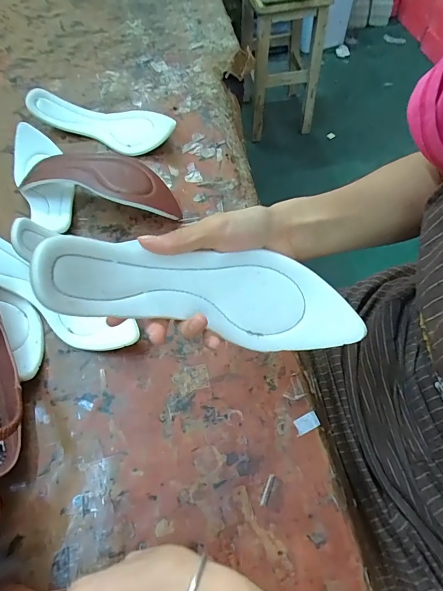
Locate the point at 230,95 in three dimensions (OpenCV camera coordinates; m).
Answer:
(0.017, -0.354, 0.666)

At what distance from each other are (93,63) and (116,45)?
0.210 feet

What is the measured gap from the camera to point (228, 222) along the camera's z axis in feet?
0.906

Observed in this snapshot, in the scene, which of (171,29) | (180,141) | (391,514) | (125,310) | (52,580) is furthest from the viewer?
(171,29)

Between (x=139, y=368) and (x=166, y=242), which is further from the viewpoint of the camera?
(x=139, y=368)

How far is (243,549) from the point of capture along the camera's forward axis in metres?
0.330

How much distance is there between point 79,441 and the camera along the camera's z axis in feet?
1.245

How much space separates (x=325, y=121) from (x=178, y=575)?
167.5 cm

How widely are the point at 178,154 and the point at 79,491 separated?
1.502 ft

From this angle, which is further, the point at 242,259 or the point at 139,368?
the point at 139,368

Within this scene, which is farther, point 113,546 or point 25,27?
point 25,27

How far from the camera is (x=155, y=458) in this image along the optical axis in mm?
369

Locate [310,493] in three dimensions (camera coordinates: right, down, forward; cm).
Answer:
(8.2, 18.2, 34.8)

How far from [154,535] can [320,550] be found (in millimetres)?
146

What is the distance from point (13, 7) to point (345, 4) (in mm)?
1489

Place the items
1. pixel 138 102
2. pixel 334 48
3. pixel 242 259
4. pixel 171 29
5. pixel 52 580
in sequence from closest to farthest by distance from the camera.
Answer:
1. pixel 242 259
2. pixel 52 580
3. pixel 138 102
4. pixel 171 29
5. pixel 334 48

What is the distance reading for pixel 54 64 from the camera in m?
0.701

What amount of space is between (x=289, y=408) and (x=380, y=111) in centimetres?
172.1

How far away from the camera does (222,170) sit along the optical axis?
0.542m

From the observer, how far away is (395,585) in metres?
0.378

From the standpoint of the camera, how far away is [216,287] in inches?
11.78

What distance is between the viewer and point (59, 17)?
803 millimetres

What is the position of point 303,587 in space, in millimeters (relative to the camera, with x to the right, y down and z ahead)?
(68, 243, 313)
